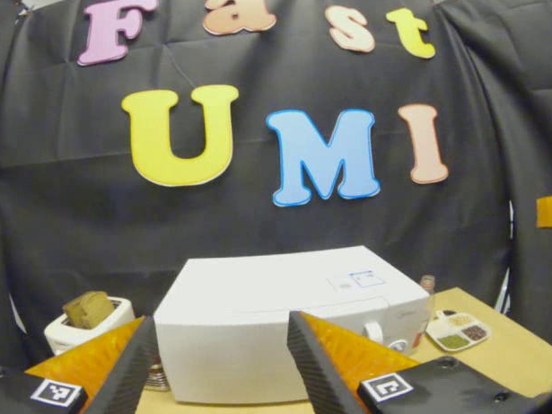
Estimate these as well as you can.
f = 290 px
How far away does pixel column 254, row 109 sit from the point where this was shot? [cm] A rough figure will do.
Roughly 81 cm
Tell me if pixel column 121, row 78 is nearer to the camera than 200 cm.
Yes
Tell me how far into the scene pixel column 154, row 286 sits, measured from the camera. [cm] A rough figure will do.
Roughly 76 cm
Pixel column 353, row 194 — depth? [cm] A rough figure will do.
Roughly 87 cm
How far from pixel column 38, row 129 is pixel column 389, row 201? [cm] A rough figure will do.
Roughly 117 cm
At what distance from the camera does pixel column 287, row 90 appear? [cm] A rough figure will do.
Roughly 83 cm
